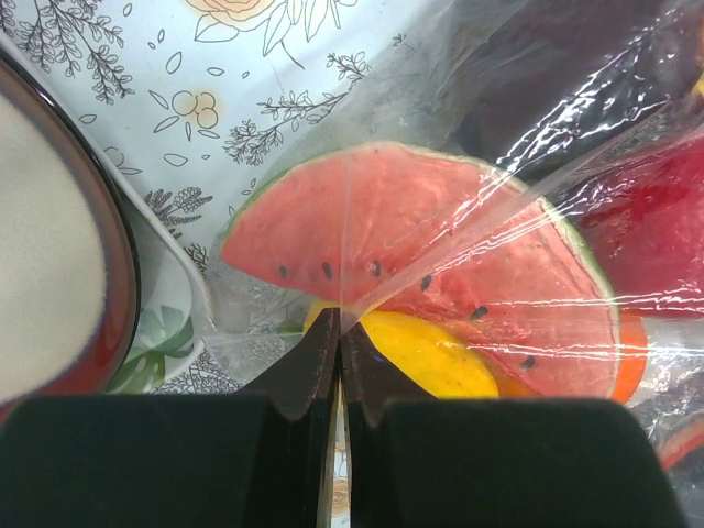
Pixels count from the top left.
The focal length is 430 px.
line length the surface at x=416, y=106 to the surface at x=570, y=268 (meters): 0.081
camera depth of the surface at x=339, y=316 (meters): 0.138
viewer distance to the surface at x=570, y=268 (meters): 0.128
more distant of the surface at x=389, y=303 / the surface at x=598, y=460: surface at x=389, y=303
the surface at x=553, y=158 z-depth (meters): 0.131
